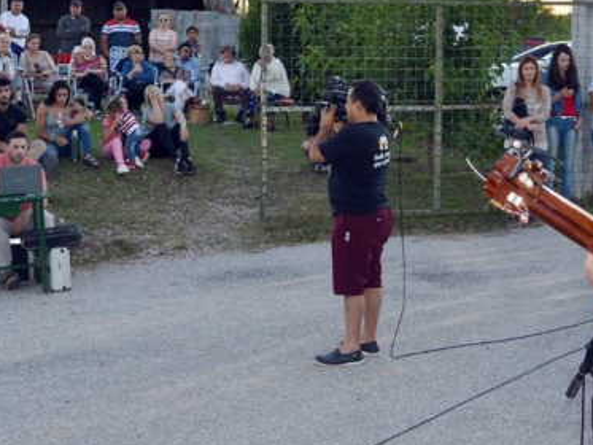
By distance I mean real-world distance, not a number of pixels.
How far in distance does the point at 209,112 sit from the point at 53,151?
21.0 feet

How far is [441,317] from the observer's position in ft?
32.0

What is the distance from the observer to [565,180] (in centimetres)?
1424

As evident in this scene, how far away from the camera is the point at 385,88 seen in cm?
1425

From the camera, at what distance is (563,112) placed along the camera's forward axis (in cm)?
1426

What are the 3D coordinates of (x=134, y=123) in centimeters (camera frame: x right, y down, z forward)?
(-208, -127, 1566)

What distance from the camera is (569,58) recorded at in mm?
14236

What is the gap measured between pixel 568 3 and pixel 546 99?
1.21m

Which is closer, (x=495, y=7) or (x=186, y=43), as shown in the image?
(x=495, y=7)

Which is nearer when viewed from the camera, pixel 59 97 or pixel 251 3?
pixel 59 97

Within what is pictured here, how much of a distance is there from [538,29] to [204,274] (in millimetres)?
5434

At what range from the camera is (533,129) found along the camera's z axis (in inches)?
541

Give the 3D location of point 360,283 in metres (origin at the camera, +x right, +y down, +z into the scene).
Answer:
(0.43, 0.41, 8.32)

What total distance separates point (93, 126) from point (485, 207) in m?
6.98

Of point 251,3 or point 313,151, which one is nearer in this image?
point 313,151

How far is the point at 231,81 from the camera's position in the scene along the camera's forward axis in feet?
69.9

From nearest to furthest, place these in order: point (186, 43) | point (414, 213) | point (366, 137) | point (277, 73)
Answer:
point (366, 137)
point (414, 213)
point (277, 73)
point (186, 43)

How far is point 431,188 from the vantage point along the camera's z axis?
1525 centimetres

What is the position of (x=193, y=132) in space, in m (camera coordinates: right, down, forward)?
(-1.66, -1.44, 19.63)

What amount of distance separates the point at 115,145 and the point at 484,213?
15.6ft

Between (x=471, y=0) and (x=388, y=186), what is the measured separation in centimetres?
243

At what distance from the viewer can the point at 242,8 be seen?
31.5 meters

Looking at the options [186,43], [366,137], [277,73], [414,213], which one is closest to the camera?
[366,137]
